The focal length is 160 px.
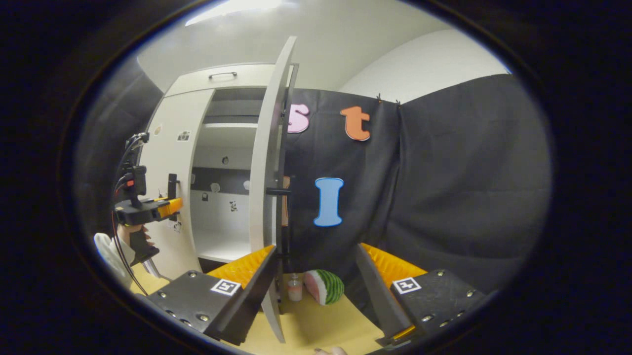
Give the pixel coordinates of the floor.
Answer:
[316,325]

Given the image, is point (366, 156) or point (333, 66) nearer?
point (366, 156)

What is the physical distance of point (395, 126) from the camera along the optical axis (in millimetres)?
912

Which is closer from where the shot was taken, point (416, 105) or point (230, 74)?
point (230, 74)

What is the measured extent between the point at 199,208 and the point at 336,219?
2.480 ft

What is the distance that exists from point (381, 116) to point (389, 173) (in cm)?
44.5

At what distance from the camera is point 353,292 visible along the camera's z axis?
2.925ft

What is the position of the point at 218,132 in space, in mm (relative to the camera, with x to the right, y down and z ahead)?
(-307, -175, 407)

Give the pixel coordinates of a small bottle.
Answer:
[295, 288]

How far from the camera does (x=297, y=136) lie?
0.93 metres

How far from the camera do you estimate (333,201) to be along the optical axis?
92.0 centimetres

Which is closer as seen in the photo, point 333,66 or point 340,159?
point 340,159

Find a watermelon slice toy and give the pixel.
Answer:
[324, 286]

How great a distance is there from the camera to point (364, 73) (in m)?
1.48

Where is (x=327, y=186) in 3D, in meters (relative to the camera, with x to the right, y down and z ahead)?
(0.059, 0.032, 0.919)

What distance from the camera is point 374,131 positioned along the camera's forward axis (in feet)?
3.04

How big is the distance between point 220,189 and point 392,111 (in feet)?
3.85

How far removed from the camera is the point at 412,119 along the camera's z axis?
2.669 ft

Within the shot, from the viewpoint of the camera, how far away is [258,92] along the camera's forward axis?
428 mm

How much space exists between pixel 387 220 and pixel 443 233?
1.348 feet
